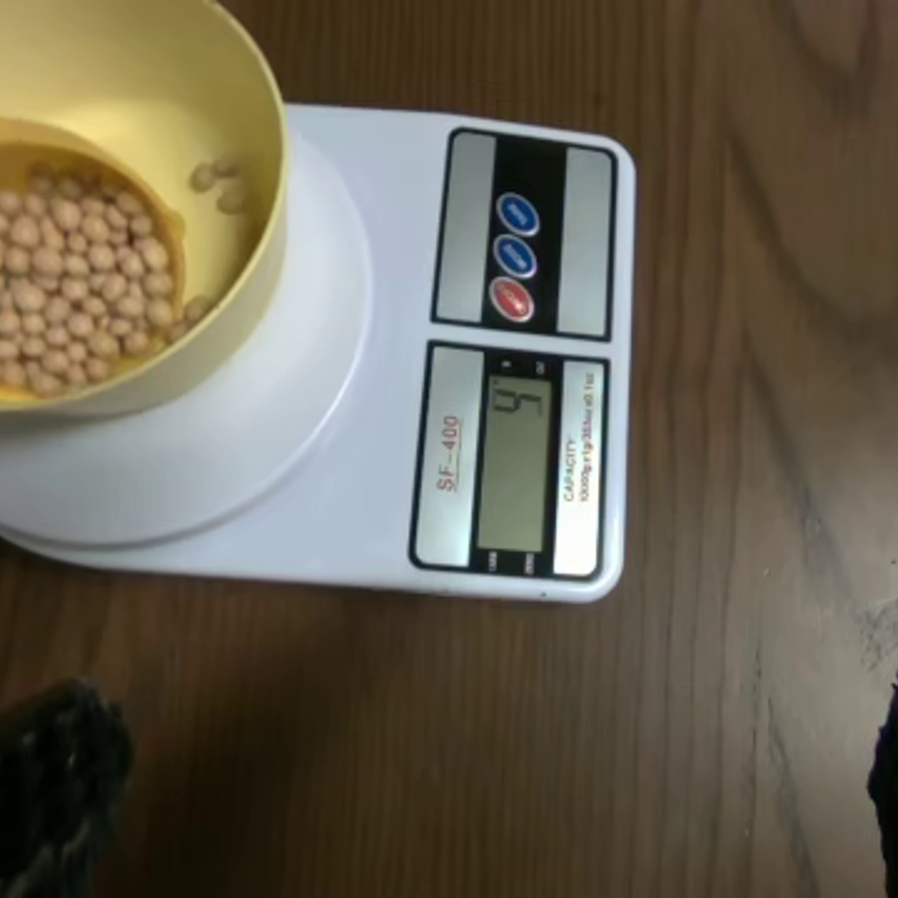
Query: How far am I from the bowl at x=243, y=153, measured at the fingertips?
Result: About 7.1 inches from the bowl at x=243, y=153.
